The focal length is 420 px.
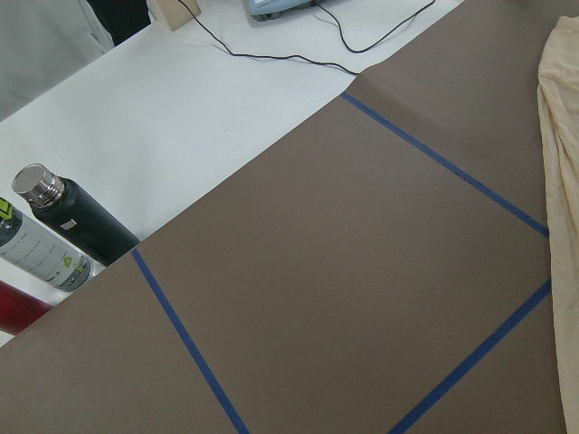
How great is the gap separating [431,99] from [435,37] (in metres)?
0.14

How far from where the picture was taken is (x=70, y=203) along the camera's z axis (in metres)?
0.57

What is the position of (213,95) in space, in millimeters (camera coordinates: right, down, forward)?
(-166, -268, 907)

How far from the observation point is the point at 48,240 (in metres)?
0.65

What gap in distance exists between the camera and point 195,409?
469mm

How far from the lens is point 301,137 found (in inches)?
25.29

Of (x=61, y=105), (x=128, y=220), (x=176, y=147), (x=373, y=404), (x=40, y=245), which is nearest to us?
(x=373, y=404)

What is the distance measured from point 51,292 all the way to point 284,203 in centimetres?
45.3

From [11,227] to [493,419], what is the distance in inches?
25.11

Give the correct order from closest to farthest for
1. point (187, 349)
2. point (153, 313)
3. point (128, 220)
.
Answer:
point (187, 349) < point (153, 313) < point (128, 220)

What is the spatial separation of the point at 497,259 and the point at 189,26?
3.061 ft

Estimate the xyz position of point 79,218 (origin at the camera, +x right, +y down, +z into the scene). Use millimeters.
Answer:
(-292, -2, 583)

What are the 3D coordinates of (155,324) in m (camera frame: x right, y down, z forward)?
(-0.171, 0.133, 0.536)

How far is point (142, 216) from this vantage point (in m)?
0.77

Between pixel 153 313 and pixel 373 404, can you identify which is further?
pixel 153 313

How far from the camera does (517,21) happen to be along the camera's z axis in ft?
2.19

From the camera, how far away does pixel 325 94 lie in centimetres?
83.1

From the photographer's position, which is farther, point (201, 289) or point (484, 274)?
point (201, 289)

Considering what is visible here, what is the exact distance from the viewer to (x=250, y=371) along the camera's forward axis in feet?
1.57

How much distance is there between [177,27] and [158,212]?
0.56 metres

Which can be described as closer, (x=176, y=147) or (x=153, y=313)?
(x=153, y=313)

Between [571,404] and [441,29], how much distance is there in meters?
0.58

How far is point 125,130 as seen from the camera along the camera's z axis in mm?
912
